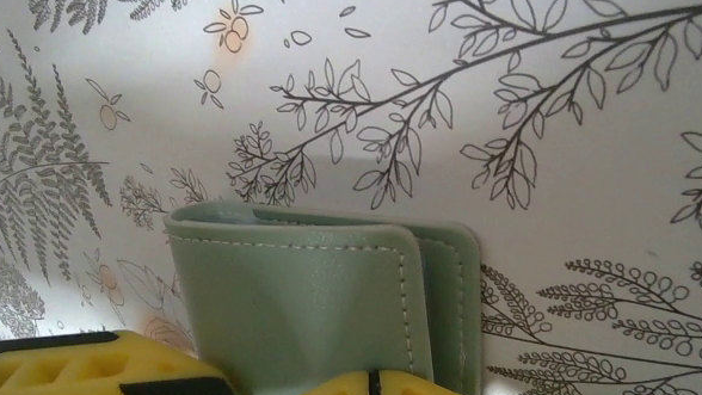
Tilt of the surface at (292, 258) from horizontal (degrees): 4
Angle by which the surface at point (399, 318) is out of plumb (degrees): 59
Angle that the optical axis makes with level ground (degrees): 51
